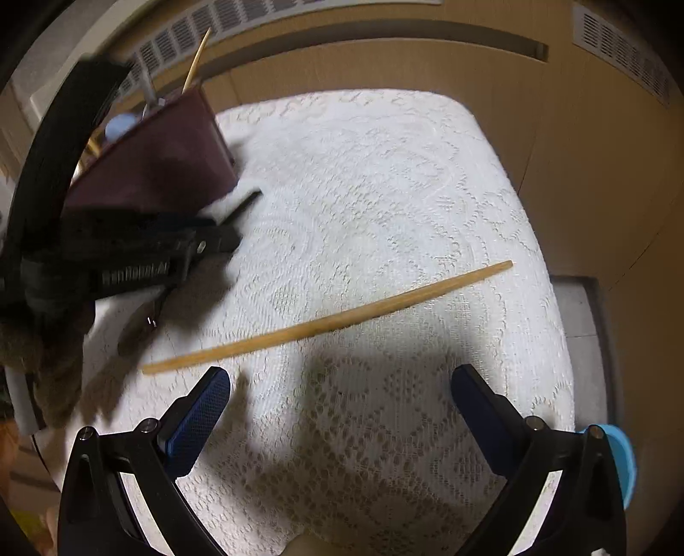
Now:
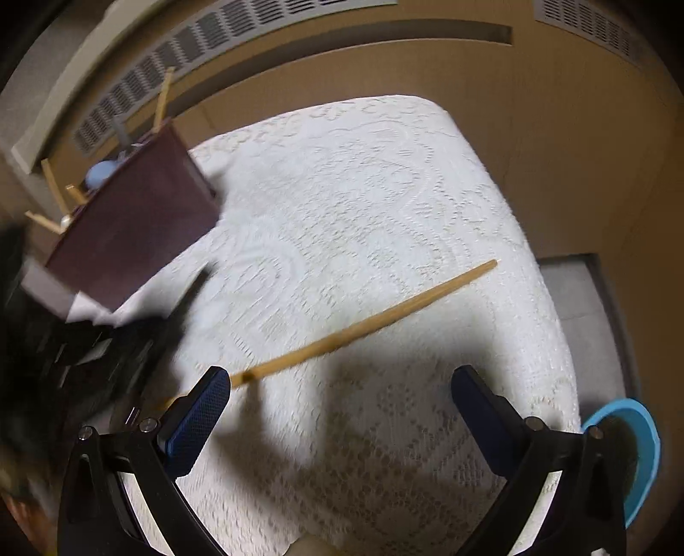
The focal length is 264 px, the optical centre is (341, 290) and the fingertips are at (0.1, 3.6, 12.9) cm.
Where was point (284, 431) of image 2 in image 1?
[283, 407]
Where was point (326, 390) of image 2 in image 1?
[333, 367]
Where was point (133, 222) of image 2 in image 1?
[148, 177]
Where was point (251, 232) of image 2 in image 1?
[268, 202]
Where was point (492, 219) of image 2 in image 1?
[510, 223]
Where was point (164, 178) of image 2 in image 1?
[185, 139]
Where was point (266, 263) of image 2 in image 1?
[281, 234]
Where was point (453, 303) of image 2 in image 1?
[467, 296]
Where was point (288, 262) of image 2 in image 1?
[305, 236]
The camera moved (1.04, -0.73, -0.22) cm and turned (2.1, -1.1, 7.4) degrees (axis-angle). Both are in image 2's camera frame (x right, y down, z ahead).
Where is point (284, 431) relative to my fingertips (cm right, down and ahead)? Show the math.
In image 1: (283, 407)
Lens distortion: too large to triangulate
Depth ≈ 11.4 cm
Right of the camera ≈ -2.8 cm
Down from the camera ≈ 6.9 cm
From the fingertips = (right, down, depth) - fingertips = (-2.8, 6.9, 11.4) - (0.1, 3.6, 12.9) = (-2.9, 3.3, -1.5) cm
If I closed now, would that point be between the fingertips? no
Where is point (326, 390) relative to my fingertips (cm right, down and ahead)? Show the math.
In image 1: (333, 367)
Lens distortion: small
Without the rotation = (333, 367) rotated by (-2.1, 1.1, -7.4) degrees = (349, 378)
Disparity in x = 349 - 326 = 23 px
Pixels from centre = 349 - 341 = 8 px
Depth = (focal length * move right - pixels from centre * move ahead) / disparity = (264 * 1.04 - 8 * (-0.22)) / 23 = (274.56 - (-1.76)) / 23 = 276.32 / 23 = 12.0 cm
Right of the camera ≈ -0.7 cm
Down from the camera ≈ 4.8 cm
From the fingertips = (right, down, depth) - fingertips = (-0.7, 4.8, 12.0) - (0.1, 3.6, 12.9) = (-0.8, 1.2, -0.9) cm
If I closed now, would that point be between the fingertips? yes
